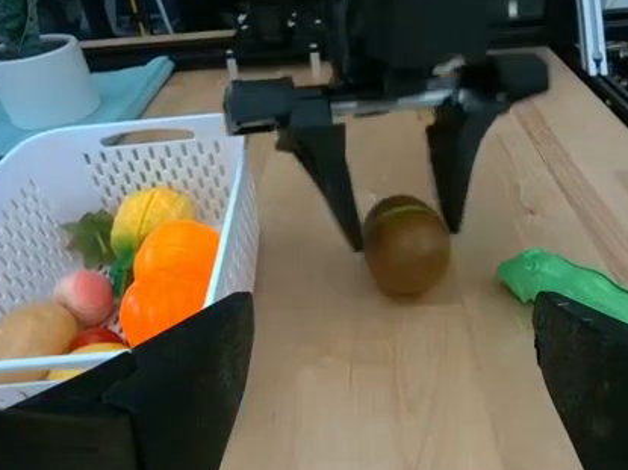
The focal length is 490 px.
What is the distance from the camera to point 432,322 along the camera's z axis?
266 mm

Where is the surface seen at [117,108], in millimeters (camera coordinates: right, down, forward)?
(-212, -138, 543)

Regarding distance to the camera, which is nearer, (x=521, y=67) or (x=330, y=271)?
(x=521, y=67)

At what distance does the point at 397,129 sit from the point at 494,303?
0.236m

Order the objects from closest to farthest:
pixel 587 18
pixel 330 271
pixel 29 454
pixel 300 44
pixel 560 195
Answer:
pixel 29 454
pixel 330 271
pixel 560 195
pixel 587 18
pixel 300 44

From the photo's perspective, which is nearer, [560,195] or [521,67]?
[521,67]

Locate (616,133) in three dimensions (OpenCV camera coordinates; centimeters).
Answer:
(26.9, -9.0, 41.7)

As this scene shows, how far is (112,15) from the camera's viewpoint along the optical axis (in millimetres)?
2227

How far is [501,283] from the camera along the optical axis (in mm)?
286

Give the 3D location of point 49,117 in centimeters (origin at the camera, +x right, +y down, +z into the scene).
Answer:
(-27.7, -12.4, 52.9)

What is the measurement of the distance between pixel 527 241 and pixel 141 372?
0.296 meters

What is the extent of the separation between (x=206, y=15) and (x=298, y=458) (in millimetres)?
901

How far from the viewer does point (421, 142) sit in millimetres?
437

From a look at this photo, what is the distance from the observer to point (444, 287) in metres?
0.289

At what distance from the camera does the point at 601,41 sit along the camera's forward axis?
1.695 feet

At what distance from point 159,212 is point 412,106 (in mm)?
170

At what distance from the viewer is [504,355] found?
0.240 metres

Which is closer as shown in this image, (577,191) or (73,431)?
(73,431)

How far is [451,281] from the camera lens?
0.960 feet

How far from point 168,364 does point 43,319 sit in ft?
0.729

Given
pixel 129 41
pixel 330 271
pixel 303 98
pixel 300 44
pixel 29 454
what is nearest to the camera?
pixel 29 454

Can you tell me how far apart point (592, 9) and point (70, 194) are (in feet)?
1.820

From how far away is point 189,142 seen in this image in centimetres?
32.9
